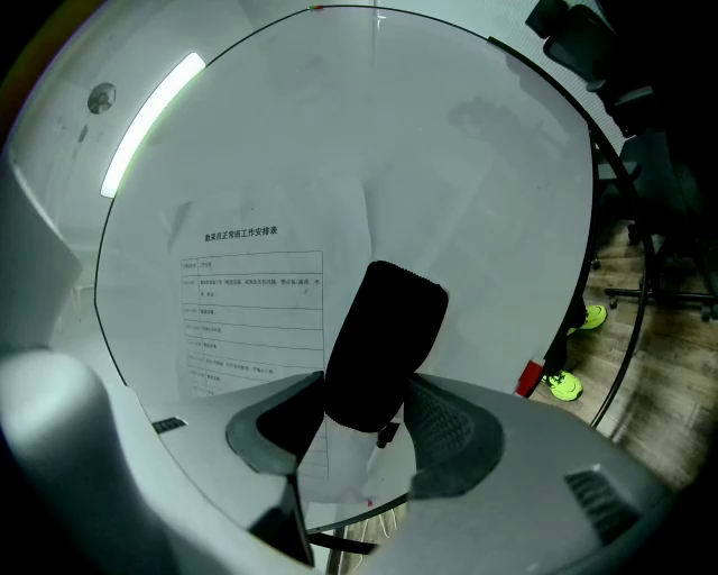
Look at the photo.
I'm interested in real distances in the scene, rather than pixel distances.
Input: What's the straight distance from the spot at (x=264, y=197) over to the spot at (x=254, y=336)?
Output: 0.118 metres
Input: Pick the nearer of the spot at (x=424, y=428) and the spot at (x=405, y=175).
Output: the spot at (x=424, y=428)
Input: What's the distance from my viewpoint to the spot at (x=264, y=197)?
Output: 0.121 metres
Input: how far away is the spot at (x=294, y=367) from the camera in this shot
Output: 0.128 metres
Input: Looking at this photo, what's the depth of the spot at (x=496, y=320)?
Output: 0.122 metres
